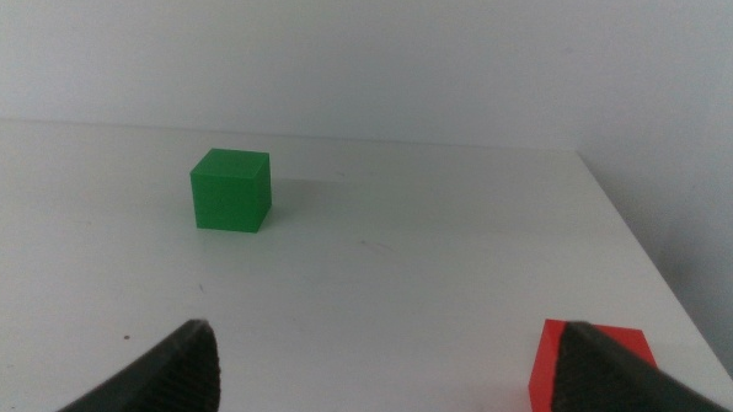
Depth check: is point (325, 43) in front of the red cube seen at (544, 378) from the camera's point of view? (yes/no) no
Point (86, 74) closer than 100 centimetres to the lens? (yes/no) yes
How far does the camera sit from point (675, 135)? 63.5 centimetres
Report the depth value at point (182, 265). 41.1 centimetres
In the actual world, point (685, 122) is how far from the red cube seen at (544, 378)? 45.4 centimetres
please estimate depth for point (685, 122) 62.7 centimetres
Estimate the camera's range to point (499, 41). 59.1 centimetres
